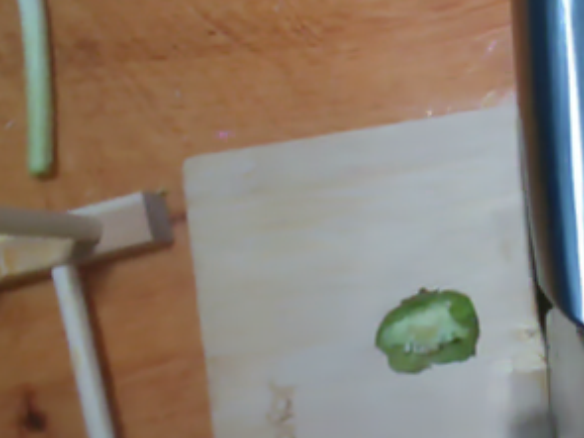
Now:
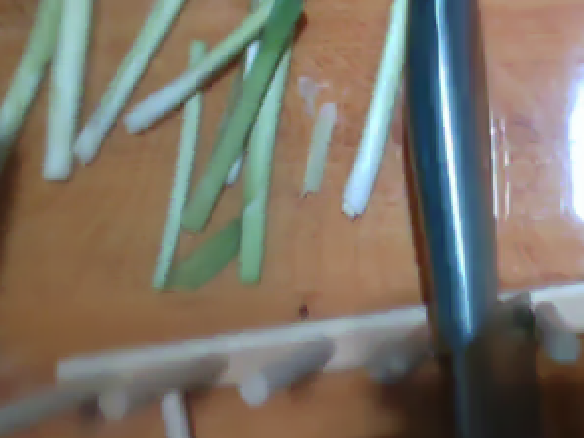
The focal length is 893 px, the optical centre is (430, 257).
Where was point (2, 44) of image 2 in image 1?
out of view
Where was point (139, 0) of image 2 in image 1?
out of view
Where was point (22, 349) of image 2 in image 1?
out of view
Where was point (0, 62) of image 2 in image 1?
out of view
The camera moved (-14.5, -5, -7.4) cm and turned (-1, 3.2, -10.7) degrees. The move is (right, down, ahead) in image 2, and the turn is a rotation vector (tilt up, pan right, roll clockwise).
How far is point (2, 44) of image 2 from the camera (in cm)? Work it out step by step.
Same point in image 1: out of view, so can't triangulate
Depth ≈ 42.9 cm
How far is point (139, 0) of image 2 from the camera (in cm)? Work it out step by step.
Same point in image 1: out of view, so can't triangulate
Depth ≈ 42.6 cm
